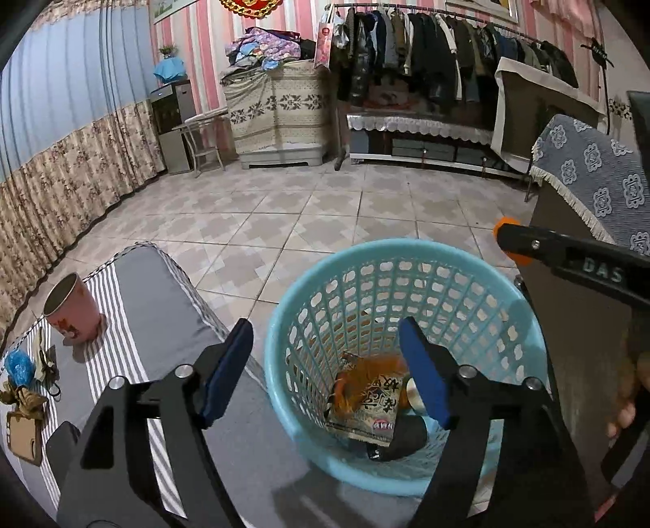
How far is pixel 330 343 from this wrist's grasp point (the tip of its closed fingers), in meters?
0.175

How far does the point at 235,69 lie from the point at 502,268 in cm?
217.4

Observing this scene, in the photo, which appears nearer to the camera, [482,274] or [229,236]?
[482,274]

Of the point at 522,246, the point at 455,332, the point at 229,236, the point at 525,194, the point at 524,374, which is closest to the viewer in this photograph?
the point at 522,246

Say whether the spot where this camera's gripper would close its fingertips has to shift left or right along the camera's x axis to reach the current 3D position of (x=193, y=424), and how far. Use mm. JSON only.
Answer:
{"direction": "left", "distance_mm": 35}

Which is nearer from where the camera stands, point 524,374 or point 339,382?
point 524,374

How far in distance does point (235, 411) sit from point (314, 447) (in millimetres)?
74

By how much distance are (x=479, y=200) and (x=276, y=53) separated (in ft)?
5.852

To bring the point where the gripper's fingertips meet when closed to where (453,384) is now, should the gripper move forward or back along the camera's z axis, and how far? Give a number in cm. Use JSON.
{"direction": "back", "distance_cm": 6.3}

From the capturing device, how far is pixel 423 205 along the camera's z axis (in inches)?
52.99

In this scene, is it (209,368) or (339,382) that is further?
(339,382)

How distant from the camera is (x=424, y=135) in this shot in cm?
165.4

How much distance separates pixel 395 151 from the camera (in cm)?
177.8

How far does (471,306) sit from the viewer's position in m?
0.260

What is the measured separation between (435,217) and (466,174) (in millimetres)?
883

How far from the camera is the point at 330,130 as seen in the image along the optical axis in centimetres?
190.7

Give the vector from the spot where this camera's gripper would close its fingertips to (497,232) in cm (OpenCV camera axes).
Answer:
(12.1, -5.3, 1.4)

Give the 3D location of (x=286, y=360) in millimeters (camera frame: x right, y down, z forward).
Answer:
(-30, 81, 185)

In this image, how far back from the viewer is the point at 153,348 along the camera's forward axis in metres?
0.203

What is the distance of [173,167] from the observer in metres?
2.329

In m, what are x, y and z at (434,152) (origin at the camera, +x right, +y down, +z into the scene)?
(0.858, -0.823, 1.705)

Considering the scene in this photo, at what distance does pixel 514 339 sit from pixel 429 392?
8.01 inches

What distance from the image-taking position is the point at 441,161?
5.672 ft

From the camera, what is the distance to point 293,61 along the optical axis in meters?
1.391

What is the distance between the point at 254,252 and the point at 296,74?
135.0 centimetres

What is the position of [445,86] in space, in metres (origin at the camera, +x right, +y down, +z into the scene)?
(0.809, -1.148, 1.244)

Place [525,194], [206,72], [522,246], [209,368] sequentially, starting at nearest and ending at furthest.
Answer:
1. [209,368]
2. [522,246]
3. [525,194]
4. [206,72]
